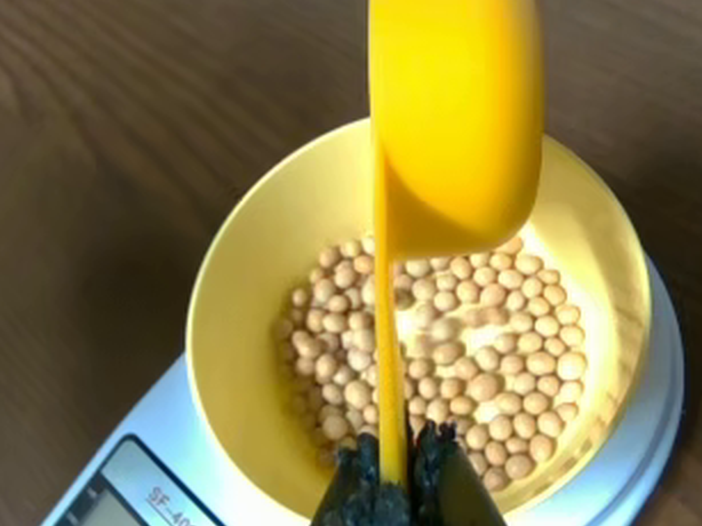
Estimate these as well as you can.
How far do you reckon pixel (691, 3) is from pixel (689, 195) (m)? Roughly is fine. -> The distance is about 0.10 m.
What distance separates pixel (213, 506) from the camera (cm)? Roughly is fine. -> Somewhere near 24 cm.
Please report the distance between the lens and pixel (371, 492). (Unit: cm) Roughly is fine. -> 9 cm.
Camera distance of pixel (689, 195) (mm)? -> Estimated at 272 mm.
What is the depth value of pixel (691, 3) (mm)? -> Somewhere near 314 mm.
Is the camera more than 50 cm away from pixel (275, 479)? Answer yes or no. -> No
